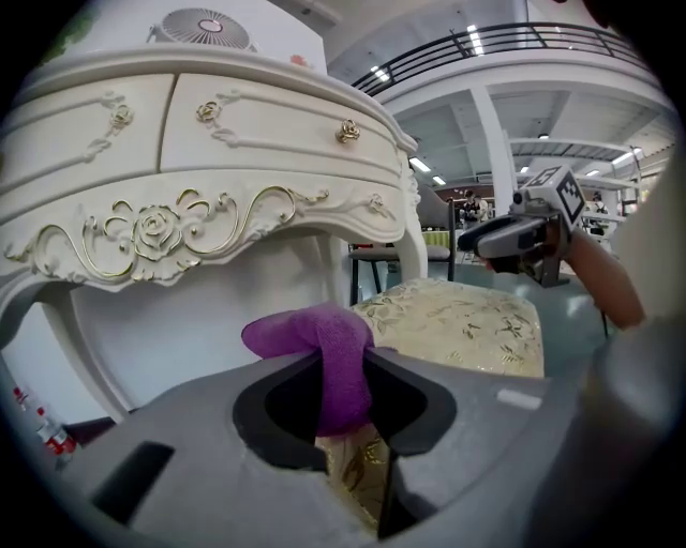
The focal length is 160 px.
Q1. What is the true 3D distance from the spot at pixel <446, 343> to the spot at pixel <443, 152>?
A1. approximately 462.3 cm

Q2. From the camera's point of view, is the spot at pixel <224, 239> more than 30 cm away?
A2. no

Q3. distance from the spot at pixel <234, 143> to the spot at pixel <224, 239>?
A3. approximately 9.3 cm

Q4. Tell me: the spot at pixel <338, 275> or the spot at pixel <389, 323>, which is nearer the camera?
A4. the spot at pixel <389, 323>

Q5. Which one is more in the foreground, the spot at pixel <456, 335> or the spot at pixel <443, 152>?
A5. the spot at pixel <456, 335>

